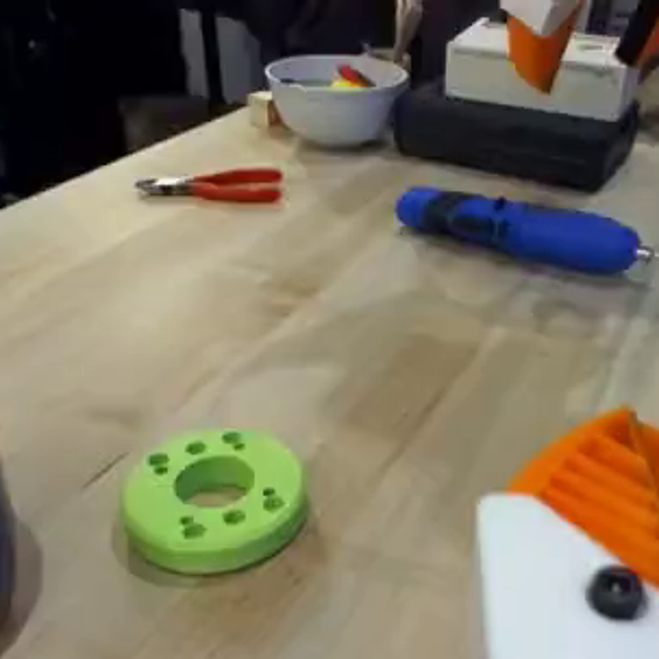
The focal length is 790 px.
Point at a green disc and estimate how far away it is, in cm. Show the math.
Location: (196, 536)
Endpoints: (122, 502), (305, 502)
Span in pixels = 305 - 122 = 183 px
Actual span ≈ 8.5 cm
Depth = focal length · actual span / span in pixels = 790 · 8.5 / 183 = 36.7 cm
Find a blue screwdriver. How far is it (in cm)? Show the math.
Location: (573, 240)
Endpoints: (395, 211), (653, 254)
Span in pixels = √((653 - 395)² + (254 - 211)²) = 262 px
Actual span ≈ 21.9 cm
Depth = focal length · actual span / span in pixels = 790 · 21.9 / 262 = 66.0 cm
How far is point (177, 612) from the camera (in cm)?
34.8
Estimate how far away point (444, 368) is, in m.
0.516
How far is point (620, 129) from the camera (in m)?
0.802
